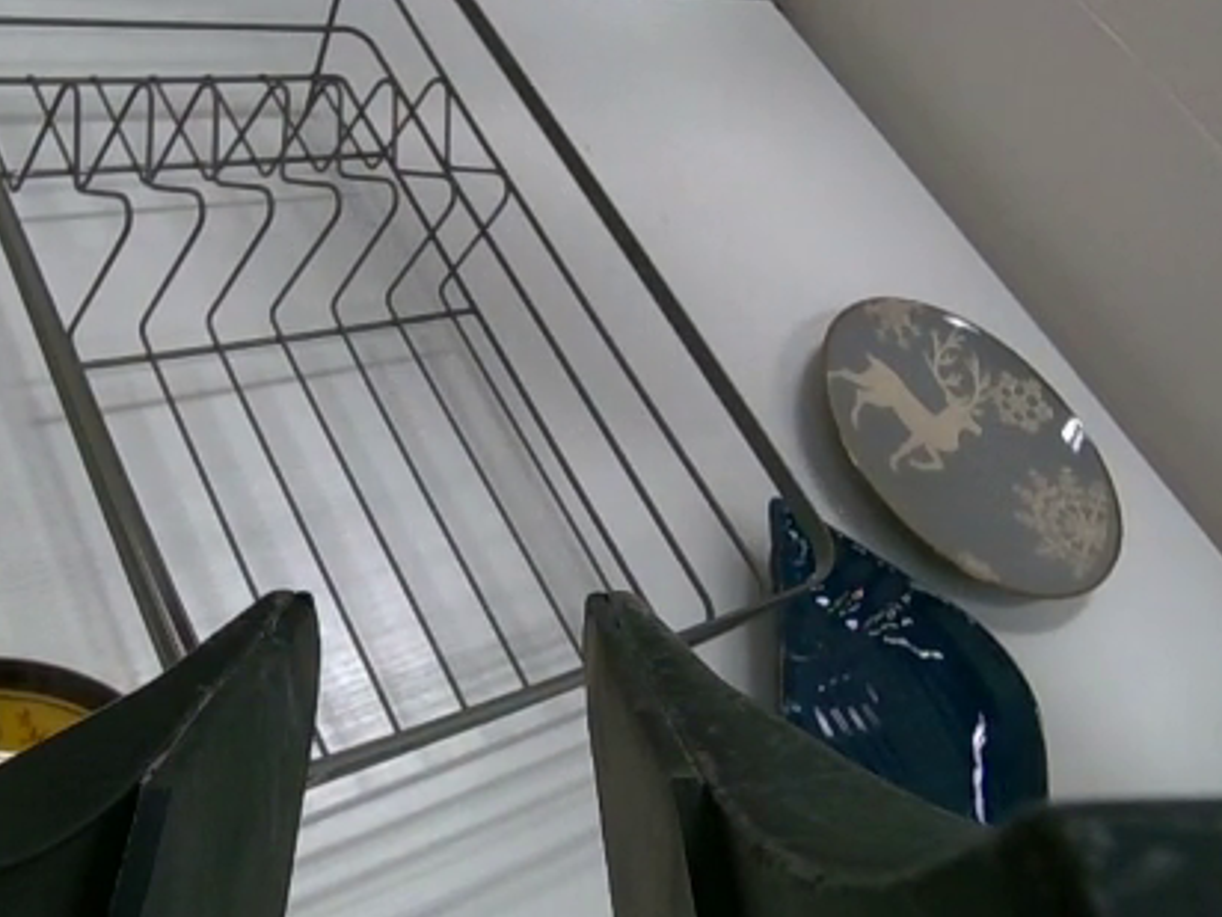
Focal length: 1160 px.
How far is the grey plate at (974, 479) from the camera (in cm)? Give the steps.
Actual size ≈ 21.4 cm
Opposite edges: (837, 316), (1101, 581)
Apparent size = √((1101 − 837)² + (581 − 316)²) = 374 px
Distance from the camera = focal length × actual size / apparent size = 1160 × 21.4 / 374 = 66.4 cm
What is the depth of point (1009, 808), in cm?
52.8
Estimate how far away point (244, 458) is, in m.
0.498
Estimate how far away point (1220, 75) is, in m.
0.741
